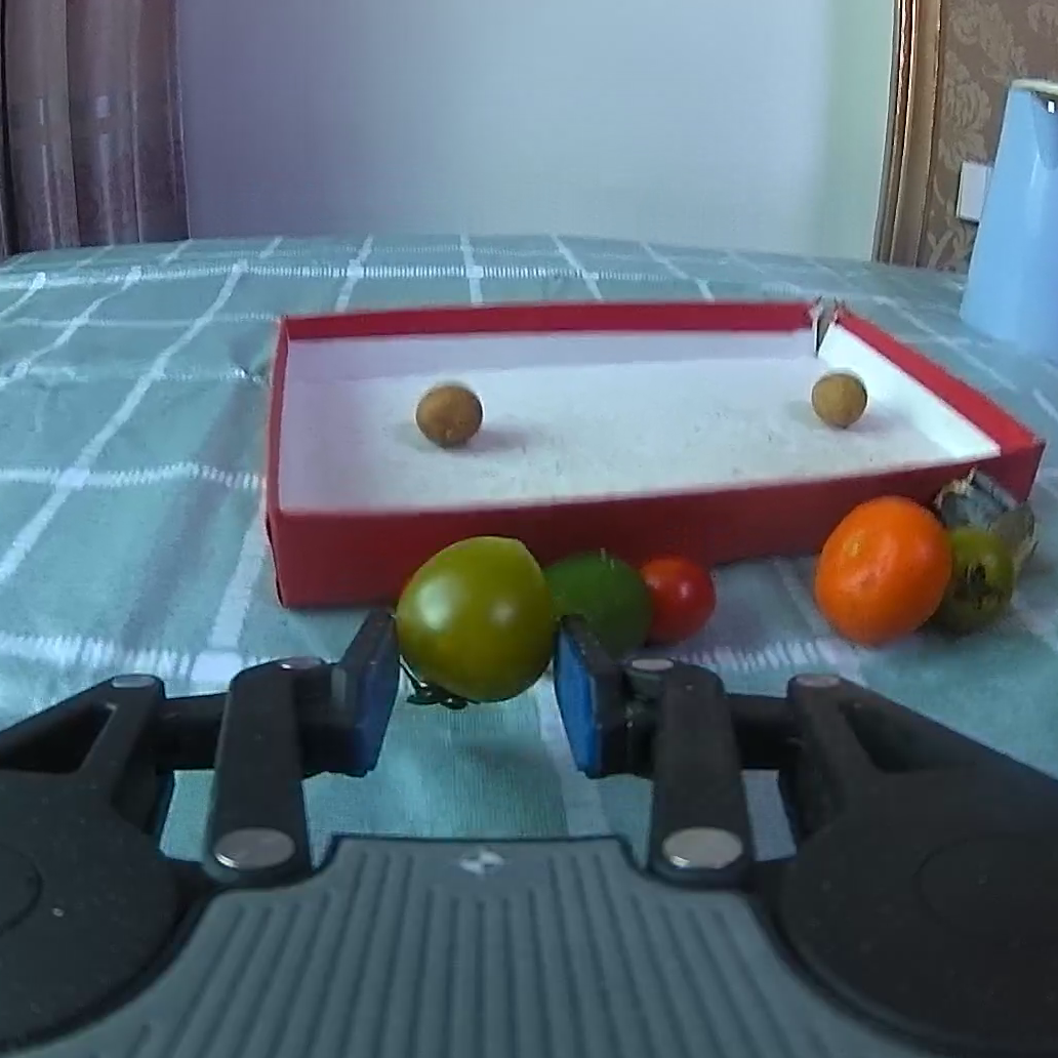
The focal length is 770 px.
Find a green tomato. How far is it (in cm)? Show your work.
Location: (476, 611)
Edges: (459, 541), (491, 700)
Size in pixels = sqrt((491 - 459)^2 + (700 - 541)^2) = 162 px
Real size ≈ 3.2 cm
Distance = focal length * real size / size in pixels = 770 * 3.2 / 162 = 15.2 cm
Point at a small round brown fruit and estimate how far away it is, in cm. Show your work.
Location: (447, 412)
Edges: (428, 438), (470, 390)
Size in pixels = sqrt((470 - 428)^2 + (438 - 390)^2) = 64 px
Real size ≈ 2.6 cm
Distance = focal length * real size / size in pixels = 770 * 2.6 / 64 = 31.3 cm
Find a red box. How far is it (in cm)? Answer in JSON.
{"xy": [641, 431], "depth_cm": 33.6}
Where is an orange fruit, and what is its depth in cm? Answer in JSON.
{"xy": [886, 561], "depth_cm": 19.9}
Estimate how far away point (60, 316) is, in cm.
47.1
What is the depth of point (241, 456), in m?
0.303
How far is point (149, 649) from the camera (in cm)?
19.5
